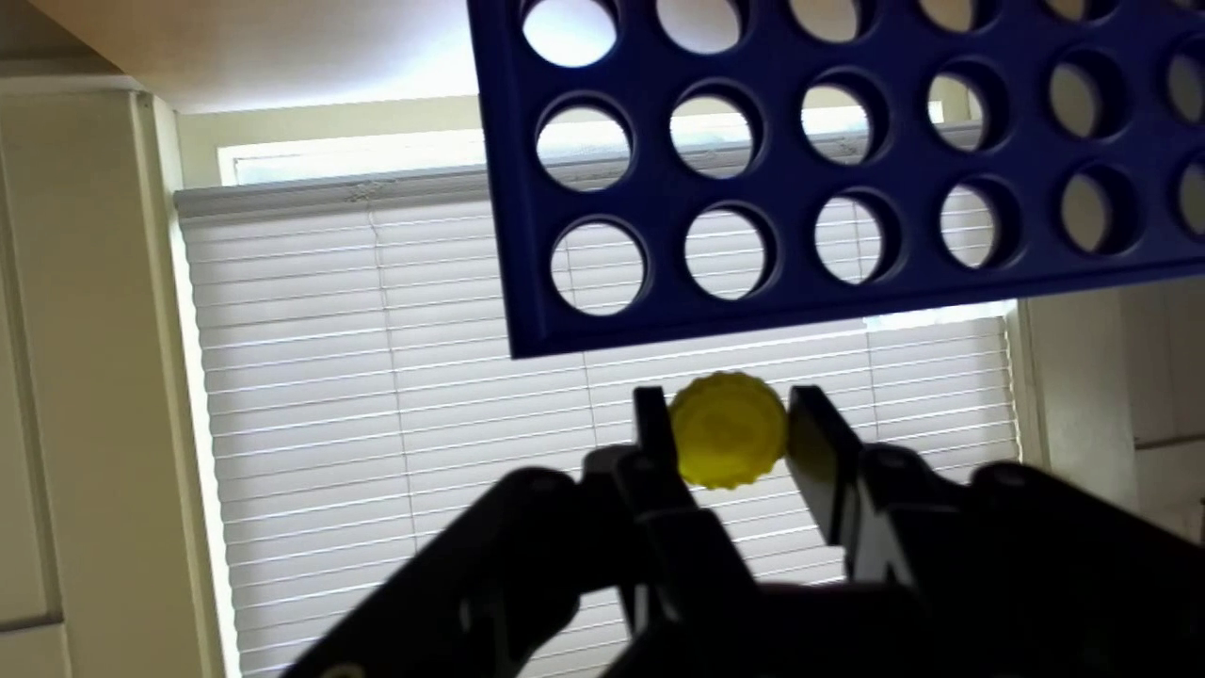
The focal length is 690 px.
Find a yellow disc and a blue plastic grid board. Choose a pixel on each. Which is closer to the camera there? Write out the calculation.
Yellow disc: at (726, 411), depth ≈ 16.9 cm
Blue plastic grid board: at (1118, 45), depth ≈ 18.9 cm
Comparison: 16.9 < 18.9
Closer to the camera: yellow disc
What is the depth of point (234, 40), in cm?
48.5
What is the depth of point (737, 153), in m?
0.747
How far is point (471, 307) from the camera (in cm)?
69.6
